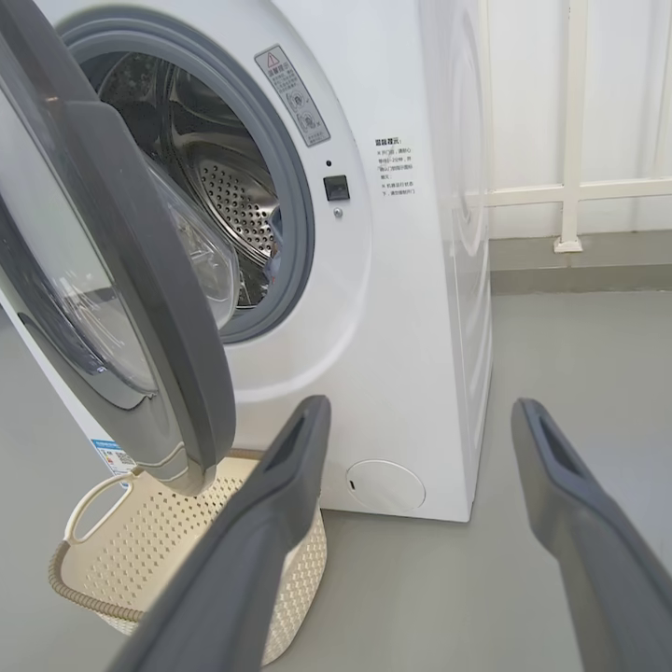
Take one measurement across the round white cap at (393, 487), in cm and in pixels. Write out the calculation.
Physical size: about 10.0 cm
Endpoints: (347, 481), (425, 492)
Apparent size = sqrt((425 - 347)^2 + (492 - 481)^2) = 79 px
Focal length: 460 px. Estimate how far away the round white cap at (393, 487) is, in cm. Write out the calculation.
Depth = focal length * physical size / apparent size = 460 * 10.0 / 79 = 58.2 cm
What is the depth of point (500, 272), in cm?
110.7
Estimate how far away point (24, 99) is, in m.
0.19
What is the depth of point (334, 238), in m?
0.43
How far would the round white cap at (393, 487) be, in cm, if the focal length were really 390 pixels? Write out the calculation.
Depth = focal length * physical size / apparent size = 390 * 10.0 / 79 = 49.4 cm
